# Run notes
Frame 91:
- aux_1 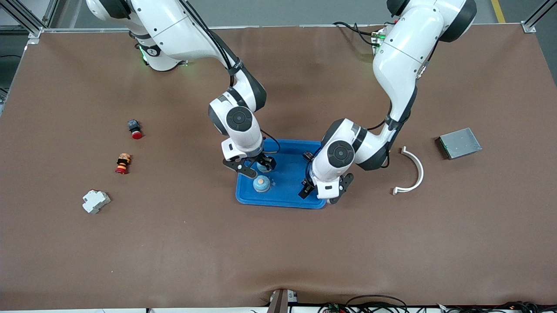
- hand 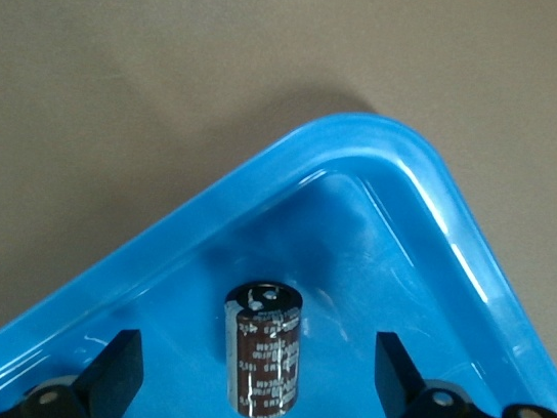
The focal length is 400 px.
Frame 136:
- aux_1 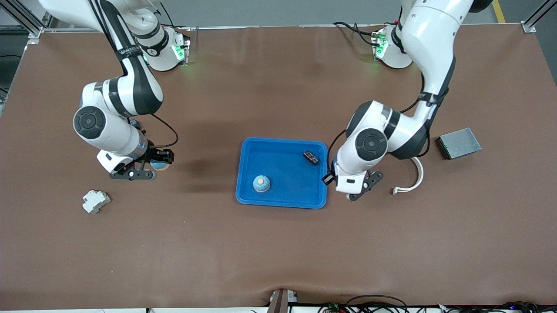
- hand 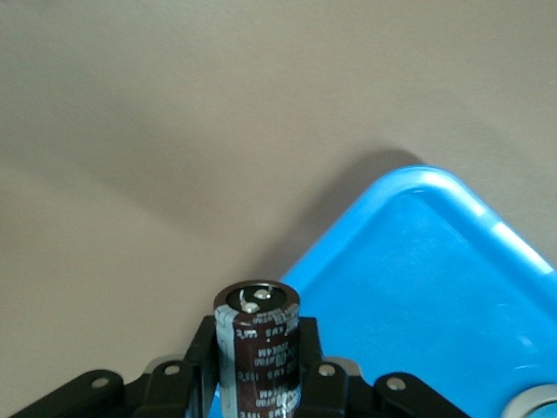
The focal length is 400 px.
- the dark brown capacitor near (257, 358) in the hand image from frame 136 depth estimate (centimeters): 12.7
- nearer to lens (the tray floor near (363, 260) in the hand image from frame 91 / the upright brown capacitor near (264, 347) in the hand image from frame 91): upright brown capacitor
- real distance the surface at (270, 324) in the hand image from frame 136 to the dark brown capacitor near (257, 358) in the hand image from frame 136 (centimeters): 1.2
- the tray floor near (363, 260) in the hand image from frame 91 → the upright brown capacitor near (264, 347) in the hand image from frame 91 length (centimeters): 5.5
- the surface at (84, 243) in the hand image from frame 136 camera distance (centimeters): 28.8
